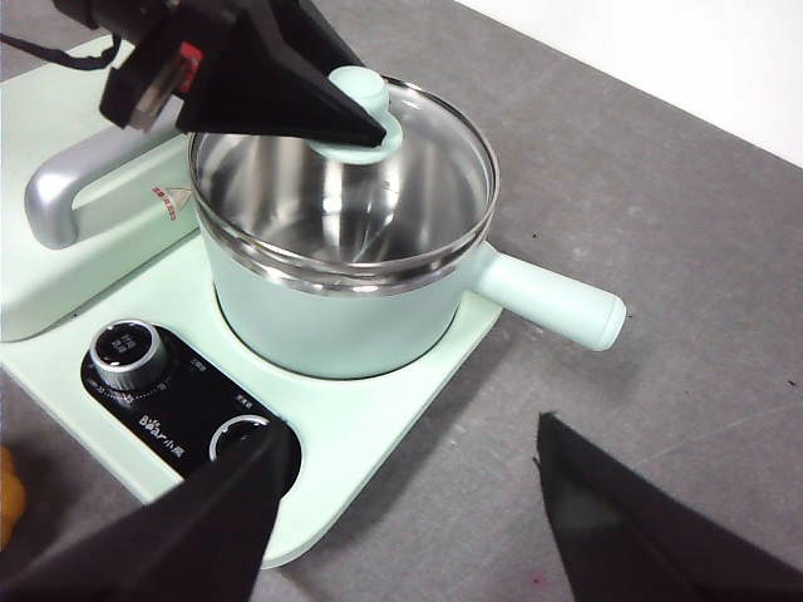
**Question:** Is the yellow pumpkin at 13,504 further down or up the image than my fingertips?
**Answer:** Down

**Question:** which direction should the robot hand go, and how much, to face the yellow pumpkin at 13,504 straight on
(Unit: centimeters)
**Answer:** Left by 20.1 centimeters / down by 12.8 centimeters

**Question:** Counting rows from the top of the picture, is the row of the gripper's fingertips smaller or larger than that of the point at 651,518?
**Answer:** Smaller

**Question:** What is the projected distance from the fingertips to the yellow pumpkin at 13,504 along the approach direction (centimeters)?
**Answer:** 12.4 centimeters

